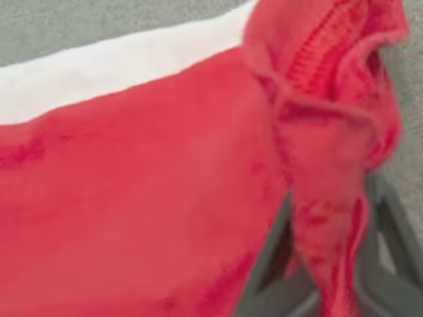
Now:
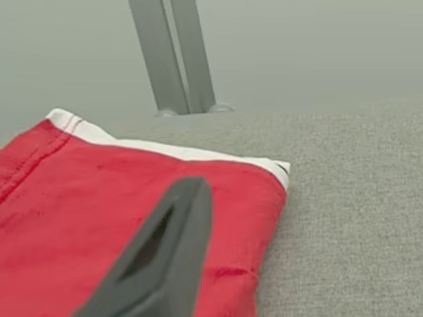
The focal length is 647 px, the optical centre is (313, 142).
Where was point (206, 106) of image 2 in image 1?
out of view
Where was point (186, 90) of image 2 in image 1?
out of view
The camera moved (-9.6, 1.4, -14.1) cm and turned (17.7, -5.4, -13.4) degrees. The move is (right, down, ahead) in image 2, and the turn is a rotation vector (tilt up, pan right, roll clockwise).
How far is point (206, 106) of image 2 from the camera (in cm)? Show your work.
Match in image 1: out of view, so can't triangulate
Estimated depth ≈ 82.5 cm
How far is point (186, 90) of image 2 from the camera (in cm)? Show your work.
Match in image 1: out of view, so can't triangulate
Estimated depth ≈ 81.6 cm
